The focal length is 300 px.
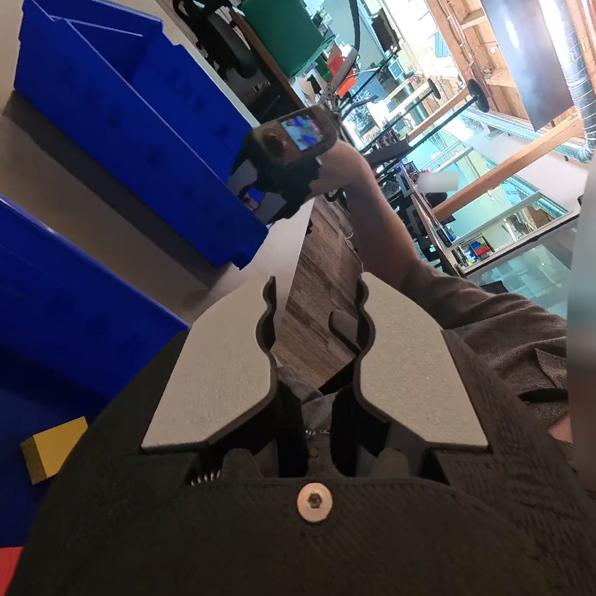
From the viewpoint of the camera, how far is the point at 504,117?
15.291 ft

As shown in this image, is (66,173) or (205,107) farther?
(205,107)

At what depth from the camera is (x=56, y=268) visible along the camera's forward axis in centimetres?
17.7

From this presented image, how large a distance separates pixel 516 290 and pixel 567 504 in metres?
4.89

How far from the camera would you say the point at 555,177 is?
154.35 inches

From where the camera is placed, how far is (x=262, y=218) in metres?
0.39

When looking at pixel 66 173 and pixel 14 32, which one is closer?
pixel 66 173

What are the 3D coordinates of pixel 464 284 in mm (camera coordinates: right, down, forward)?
(261, -22, 445)

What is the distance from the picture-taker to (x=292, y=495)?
5.1 cm

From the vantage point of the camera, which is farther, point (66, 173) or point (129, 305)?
point (66, 173)

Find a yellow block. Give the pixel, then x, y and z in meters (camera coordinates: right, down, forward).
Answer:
(53, 448), at (-0.141, 0.087, 0.183)

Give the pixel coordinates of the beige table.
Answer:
[78, 182]

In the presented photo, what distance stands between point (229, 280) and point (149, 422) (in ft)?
1.16

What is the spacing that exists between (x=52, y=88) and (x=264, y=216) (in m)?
0.23

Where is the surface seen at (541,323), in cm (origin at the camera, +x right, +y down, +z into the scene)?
(32.0, 3.2, 36.6)

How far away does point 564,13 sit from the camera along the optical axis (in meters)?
2.57

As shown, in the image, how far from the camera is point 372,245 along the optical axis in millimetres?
452

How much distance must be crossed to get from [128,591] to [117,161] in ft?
1.29

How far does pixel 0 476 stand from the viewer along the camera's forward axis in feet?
0.59
